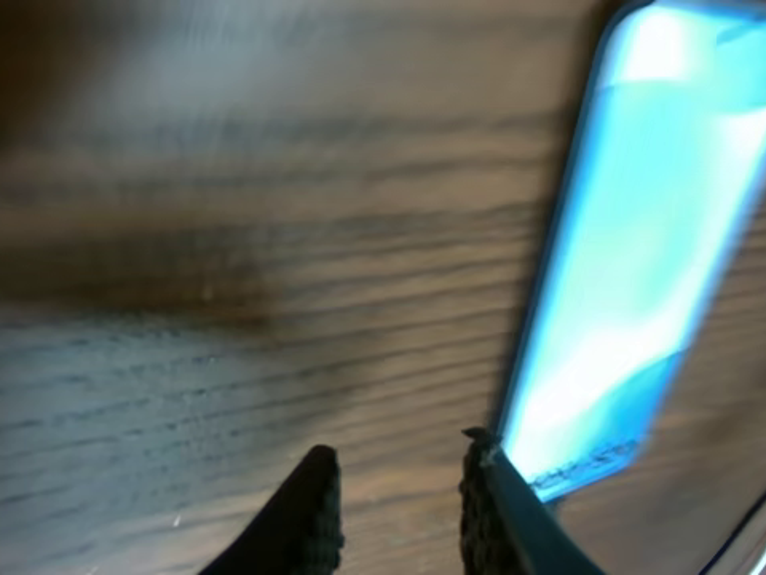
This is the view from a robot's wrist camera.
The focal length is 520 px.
1. How far apart sideways are the gripper tips and the phone, and in what direction, in mm? Roughly is fine.
Looks like 72 mm to the right.
2. How far does the hand have to reach forward to get level with the phone, in mm? Roughly is fine.
52 mm from the fingertips.
3. Check the wrist cam and decide if the hand goes up or down to aim at the phone.
The gripper should go up.
